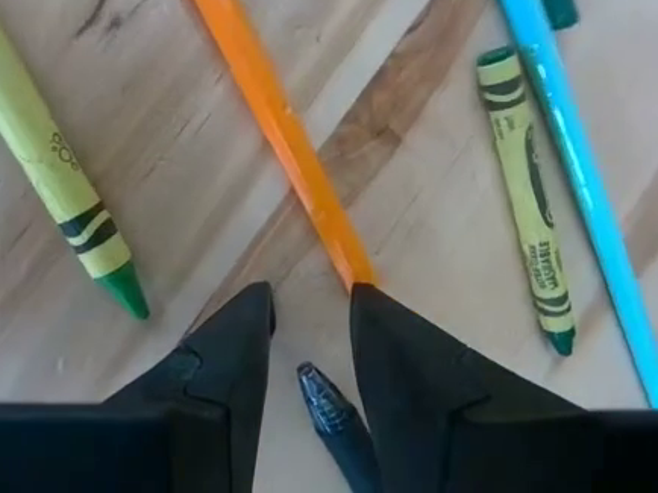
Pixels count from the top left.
Prompt: Which way to the blue pencil @ [582, 175] from the tool tip, left or right?
Response: Right.

Prompt: fingertips—the orange pencil @ [273, 120] distance? In metres, please.
Response: 0.044 m.

Prompt: How far does the TCP still need to travel forward to reach the level of the blue pencil @ [582, 175]? In metres, please.
Response: 0.016 m.

Prompt: Which direction along the image's vertical axis must the gripper shift to point at the blue pencil @ [582, 175]?
Response: Up.

